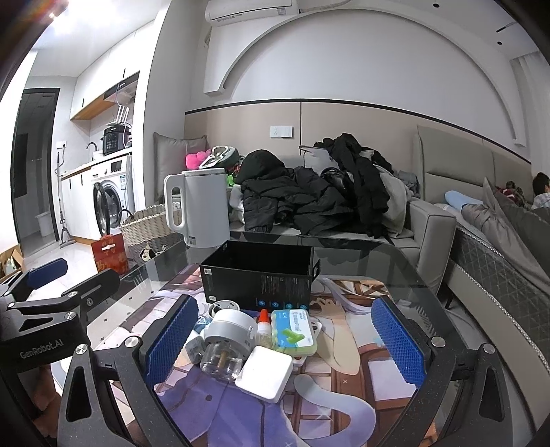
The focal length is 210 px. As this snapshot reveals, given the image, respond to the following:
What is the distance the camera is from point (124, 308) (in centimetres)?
27.7

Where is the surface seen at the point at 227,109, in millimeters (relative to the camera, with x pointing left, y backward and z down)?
(465, -1428, -1041)

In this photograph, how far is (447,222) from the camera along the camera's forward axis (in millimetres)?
747

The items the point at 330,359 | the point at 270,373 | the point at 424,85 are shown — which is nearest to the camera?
the point at 270,373

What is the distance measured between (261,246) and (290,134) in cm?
129.9

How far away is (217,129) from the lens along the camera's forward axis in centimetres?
148.9

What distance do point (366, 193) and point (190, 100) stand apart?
66.34 inches

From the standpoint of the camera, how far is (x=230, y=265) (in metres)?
0.399

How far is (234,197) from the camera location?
3.711 feet

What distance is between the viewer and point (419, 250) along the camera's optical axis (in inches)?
33.04

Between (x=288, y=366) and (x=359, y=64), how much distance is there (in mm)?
1885

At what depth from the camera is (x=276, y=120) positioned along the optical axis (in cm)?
141.0

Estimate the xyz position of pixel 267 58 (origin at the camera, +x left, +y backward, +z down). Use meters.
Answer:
(0.142, -1.259, -1.473)

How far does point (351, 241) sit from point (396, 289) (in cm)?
28.2

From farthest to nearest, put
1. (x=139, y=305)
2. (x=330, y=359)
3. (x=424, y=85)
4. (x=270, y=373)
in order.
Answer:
(x=424, y=85)
(x=139, y=305)
(x=330, y=359)
(x=270, y=373)

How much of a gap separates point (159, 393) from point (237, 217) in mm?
1005

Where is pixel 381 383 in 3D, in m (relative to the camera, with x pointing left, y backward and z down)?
(-0.110, -0.179, 0.166)

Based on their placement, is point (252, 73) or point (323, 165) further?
point (252, 73)

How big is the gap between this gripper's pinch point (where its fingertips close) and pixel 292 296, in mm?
173

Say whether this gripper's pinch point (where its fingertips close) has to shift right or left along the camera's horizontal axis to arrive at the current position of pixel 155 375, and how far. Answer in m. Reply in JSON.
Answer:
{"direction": "left", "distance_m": 0.049}

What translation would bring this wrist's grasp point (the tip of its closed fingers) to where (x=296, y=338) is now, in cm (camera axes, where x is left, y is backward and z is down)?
(-1.3, -10.2, 8.3)

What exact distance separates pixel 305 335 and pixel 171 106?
1816 mm

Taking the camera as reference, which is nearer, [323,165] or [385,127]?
[323,165]

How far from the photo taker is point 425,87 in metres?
1.107

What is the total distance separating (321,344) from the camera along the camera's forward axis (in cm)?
24.9

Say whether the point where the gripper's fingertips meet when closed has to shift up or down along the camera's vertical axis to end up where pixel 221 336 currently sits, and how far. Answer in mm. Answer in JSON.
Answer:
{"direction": "down", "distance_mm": 64}

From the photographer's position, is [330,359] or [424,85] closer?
[330,359]
